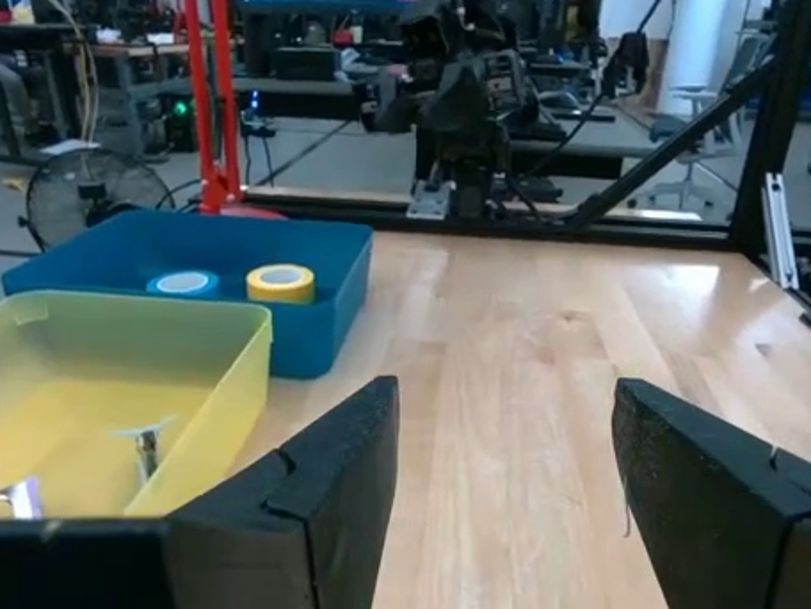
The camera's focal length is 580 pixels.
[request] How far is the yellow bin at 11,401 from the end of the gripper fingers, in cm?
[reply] 41.4 centimetres
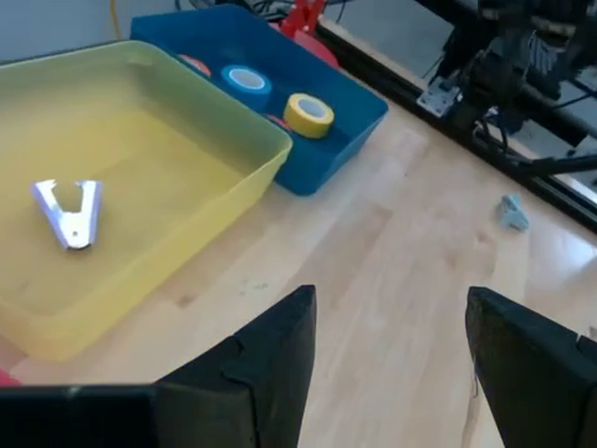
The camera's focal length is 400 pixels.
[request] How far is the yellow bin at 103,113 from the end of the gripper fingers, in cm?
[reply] 39.0 centimetres
